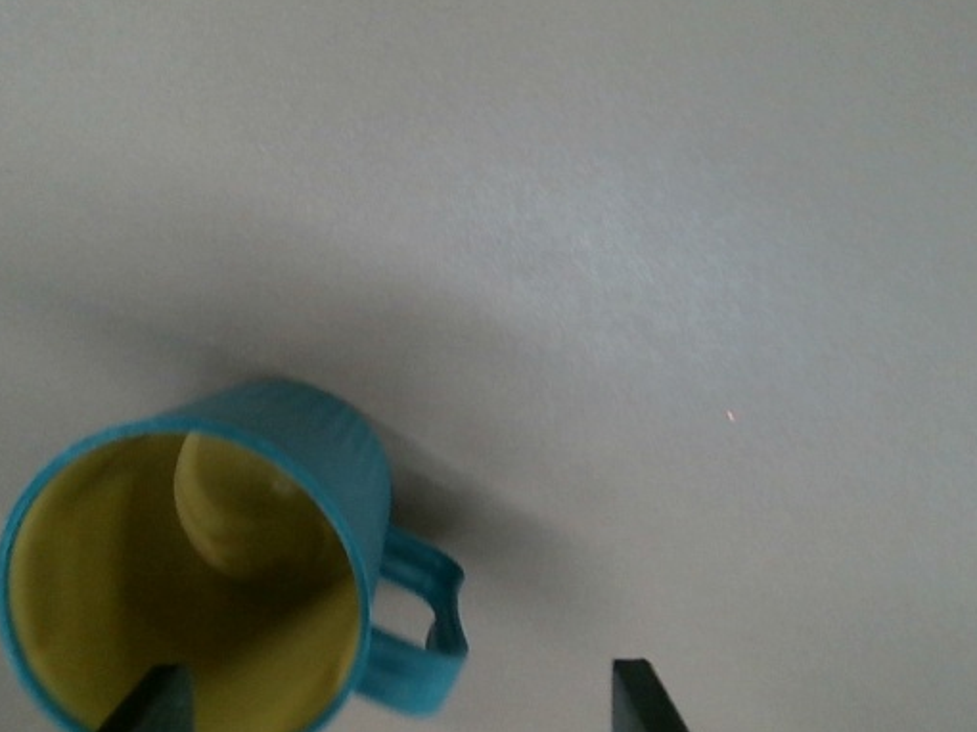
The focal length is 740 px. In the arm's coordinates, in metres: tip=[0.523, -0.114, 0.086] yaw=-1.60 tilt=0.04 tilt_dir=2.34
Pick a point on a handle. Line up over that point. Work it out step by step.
Handle: pixel (410, 677)
Going straight down, the gripper lands at: (420, 563)
Offset right in the picture ≈ -0.002 m
Offset up in the picture ≈ -0.017 m
Picture right, in the arm's axes = (cos(yaw), sin(yaw)) = (cos(-1.60), sin(-1.60)) = (-0.029, -1.000)
Picture up, in the arm's axes = (-sin(yaw), cos(yaw)) = (1.000, -0.029)
Move = offset right × picture right + offset up × picture up = -0.002 × (-0.029, -1.000) + (-0.017) × (1.000, -0.029) = (-0.017, 0.002) m
Target = tip + move = (0.523, -0.114) + (-0.017, 0.002) = (0.506, -0.112) m
Length of the move = √((-0.017)² + 0.002²) = 0.017 m
Already lined up (within 0.02 m)? 0.017 < 0.02, so yes
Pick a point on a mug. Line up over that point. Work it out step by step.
Mug: pixel (213, 537)
Going straight down, the gripper lands at: (420, 563)
Offset right in the picture ≈ -0.070 m
Offset up in the picture ≈ 0.005 m
Picture right, in the arm's axes = (cos(yaw), sin(yaw)) = (cos(-1.60), sin(-1.60)) = (-0.029, -1.000)
Picture up, in the arm's axes = (-sin(yaw), cos(yaw)) = (1.000, -0.029)
Move = offset right × picture right + offset up × picture up = -0.070 × (-0.029, -1.000) + 0.005 × (1.000, -0.029) = (0.007, 0.070) m
Target = tip + move = (0.523, -0.114) + (0.007, 0.070) = (0.530, -0.044) m
Length of the move = √(0.007² + 0.070²) = 0.070 m
Already lined up (within 0.02 m)? 0.070 ≥ 0.02, so no
